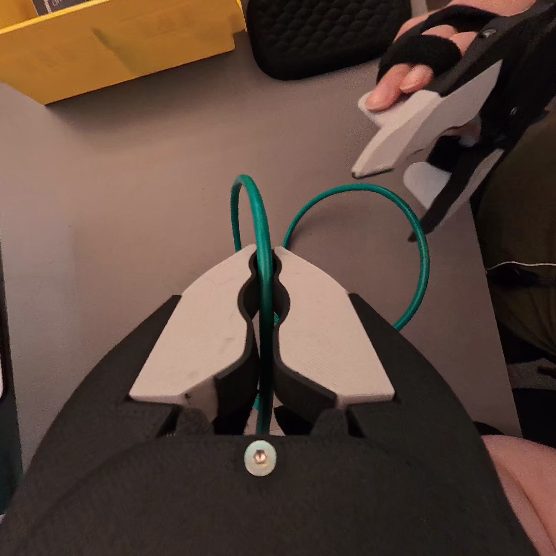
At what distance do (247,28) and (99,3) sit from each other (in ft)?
0.540

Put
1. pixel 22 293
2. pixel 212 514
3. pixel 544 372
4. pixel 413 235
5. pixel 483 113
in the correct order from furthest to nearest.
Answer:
1. pixel 544 372
2. pixel 22 293
3. pixel 413 235
4. pixel 483 113
5. pixel 212 514

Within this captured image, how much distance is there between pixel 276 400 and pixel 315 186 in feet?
0.828

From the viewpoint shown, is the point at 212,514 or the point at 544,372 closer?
the point at 212,514

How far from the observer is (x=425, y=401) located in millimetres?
65

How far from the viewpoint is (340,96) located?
32.0 cm

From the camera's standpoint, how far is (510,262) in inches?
13.67

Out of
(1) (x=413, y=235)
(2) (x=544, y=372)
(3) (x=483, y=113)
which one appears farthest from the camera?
(2) (x=544, y=372)

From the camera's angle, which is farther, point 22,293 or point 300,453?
point 22,293

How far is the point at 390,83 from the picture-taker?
0.168 m

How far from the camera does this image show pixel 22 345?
0.340m

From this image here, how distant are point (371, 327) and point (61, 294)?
39.4 centimetres

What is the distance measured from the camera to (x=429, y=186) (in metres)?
0.244

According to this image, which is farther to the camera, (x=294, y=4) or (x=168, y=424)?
(x=294, y=4)

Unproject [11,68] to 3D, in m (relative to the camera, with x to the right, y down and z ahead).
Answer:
(-0.287, -0.226, 0.277)

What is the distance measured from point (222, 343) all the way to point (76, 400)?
0.117 ft

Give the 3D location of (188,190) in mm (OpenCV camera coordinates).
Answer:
(-110, -108, 331)

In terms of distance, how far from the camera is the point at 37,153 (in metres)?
0.343

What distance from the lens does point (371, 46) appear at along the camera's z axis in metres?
0.302

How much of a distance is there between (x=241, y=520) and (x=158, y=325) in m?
0.054

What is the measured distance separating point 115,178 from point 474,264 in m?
0.438

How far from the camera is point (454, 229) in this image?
0.311 metres

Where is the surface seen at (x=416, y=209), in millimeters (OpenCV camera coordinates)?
(158, -79, 316)
